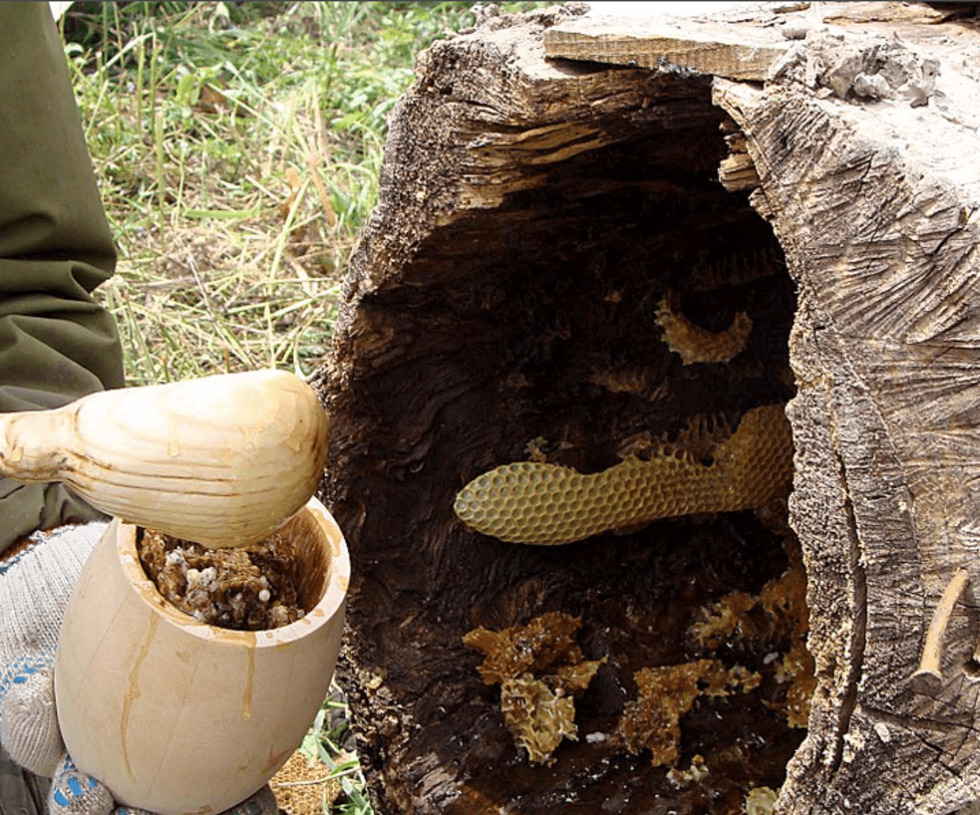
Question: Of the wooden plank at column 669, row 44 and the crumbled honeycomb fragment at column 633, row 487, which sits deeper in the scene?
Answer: The crumbled honeycomb fragment is further.

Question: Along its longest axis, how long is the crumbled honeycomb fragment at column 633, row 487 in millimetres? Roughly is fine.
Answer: Probably 179 mm.

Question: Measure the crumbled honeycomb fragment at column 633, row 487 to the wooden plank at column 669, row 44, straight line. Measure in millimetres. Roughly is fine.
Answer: They're about 324 mm apart.

